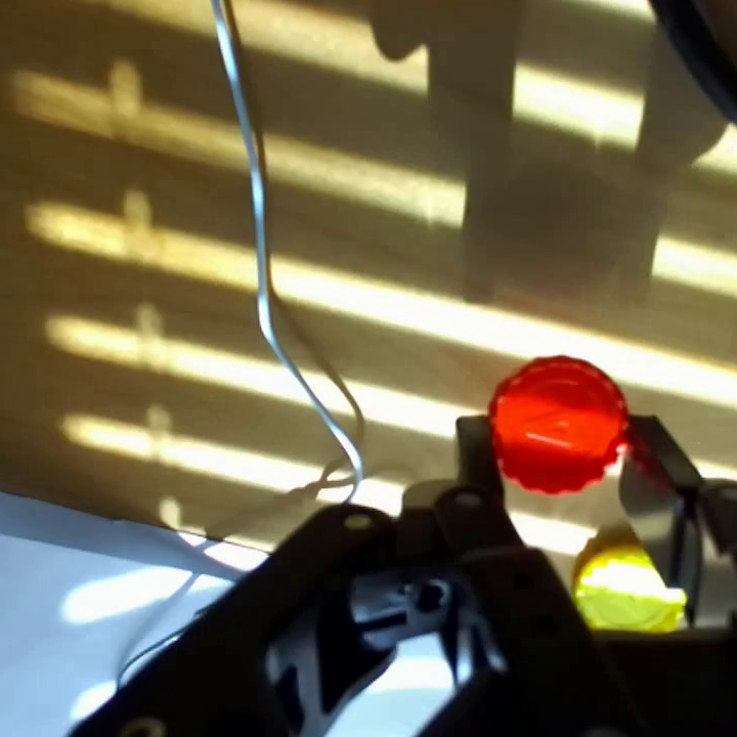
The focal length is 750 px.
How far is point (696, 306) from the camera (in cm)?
18.3
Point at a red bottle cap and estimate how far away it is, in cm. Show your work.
Pixel: (558, 425)
Endpoints: (550, 356), (568, 493)
Size in pixels = √((568 - 550)² + (493 - 356)²) = 138 px
True size ≈ 3.0 cm
Depth = focal length · true size / size in pixels = 750 · 3.0 / 138 = 16.3 cm
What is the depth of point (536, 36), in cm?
16.0
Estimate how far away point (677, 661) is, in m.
0.092
